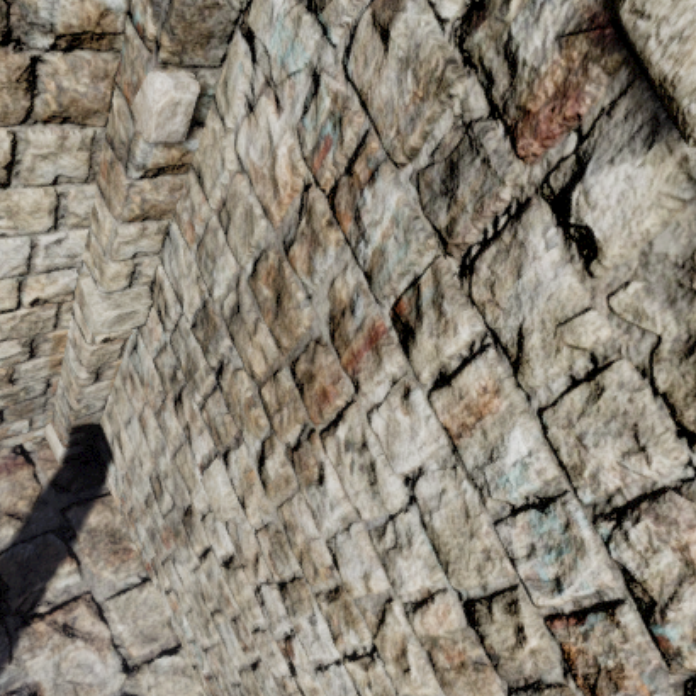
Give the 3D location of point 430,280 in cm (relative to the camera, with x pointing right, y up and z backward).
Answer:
(32, 25, -218)

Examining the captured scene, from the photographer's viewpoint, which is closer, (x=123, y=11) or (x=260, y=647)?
(x=123, y=11)

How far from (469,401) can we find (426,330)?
0.34m

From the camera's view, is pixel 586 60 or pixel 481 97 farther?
pixel 481 97

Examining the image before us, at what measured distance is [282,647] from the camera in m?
3.75

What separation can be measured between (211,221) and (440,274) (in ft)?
5.79

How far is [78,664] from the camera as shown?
538cm

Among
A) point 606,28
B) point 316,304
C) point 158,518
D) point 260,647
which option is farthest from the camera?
point 158,518

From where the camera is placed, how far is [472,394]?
2.11 metres

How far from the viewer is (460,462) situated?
7.25 ft

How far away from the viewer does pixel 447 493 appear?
7.53 feet

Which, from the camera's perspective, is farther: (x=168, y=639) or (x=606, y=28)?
(x=168, y=639)

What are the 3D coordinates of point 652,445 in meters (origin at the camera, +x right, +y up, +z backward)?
(0.91, -0.30, -1.60)

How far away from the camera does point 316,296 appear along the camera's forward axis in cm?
274

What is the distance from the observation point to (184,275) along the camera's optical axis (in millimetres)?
3770

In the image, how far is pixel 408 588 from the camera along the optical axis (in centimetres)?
260

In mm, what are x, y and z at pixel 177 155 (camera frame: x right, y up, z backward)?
(-979, 1079, -3304)

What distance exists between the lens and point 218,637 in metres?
4.82

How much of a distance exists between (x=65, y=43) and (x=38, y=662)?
5.60 m

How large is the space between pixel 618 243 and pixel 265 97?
73.4 inches

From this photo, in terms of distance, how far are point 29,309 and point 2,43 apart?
215cm

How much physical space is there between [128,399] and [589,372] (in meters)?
4.43

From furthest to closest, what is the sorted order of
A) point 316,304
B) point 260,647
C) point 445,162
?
1. point 260,647
2. point 316,304
3. point 445,162
